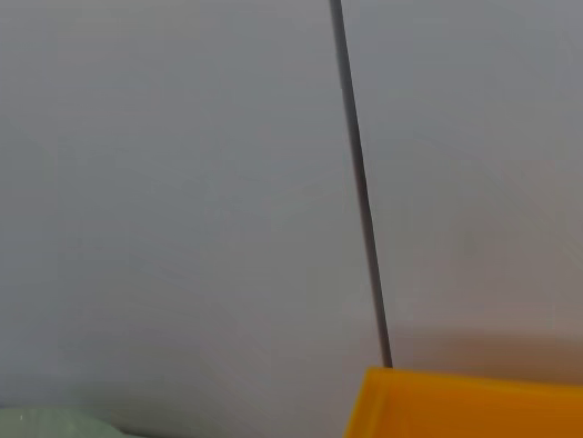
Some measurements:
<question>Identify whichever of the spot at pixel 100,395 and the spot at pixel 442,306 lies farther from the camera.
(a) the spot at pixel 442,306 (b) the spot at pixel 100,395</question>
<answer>(b) the spot at pixel 100,395</answer>
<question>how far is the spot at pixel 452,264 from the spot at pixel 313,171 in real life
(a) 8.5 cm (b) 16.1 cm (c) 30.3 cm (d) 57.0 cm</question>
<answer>(a) 8.5 cm</answer>
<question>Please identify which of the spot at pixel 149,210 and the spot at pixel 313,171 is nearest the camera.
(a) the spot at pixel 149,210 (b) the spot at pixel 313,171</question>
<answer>(b) the spot at pixel 313,171</answer>
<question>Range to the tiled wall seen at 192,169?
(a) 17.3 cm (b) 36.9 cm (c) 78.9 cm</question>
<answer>(b) 36.9 cm</answer>
